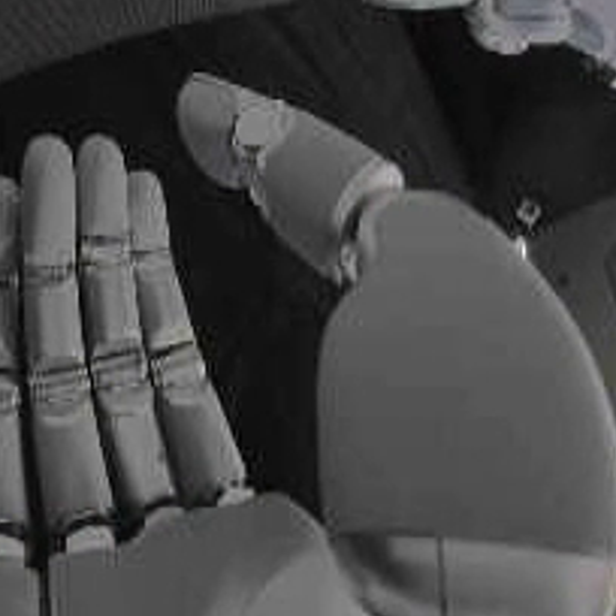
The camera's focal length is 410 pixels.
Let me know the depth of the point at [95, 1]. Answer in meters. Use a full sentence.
From the viewpoint of this photo, the point at [95, 1] is 0.246 m away.
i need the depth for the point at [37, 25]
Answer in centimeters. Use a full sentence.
The distance between the lens and the point at [37, 25] is 21.4 cm.
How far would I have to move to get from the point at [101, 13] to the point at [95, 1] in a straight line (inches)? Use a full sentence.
The point at [95, 1] lies at a distance from the point at [101, 13] of about 0.9 in.
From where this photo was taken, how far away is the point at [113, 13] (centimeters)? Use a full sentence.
Measured from the camera, the point at [113, 13] is 28.5 cm away.
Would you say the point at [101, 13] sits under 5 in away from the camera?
no
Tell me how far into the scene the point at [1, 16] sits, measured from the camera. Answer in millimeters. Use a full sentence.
The camera is separated from the point at [1, 16] by 175 mm.
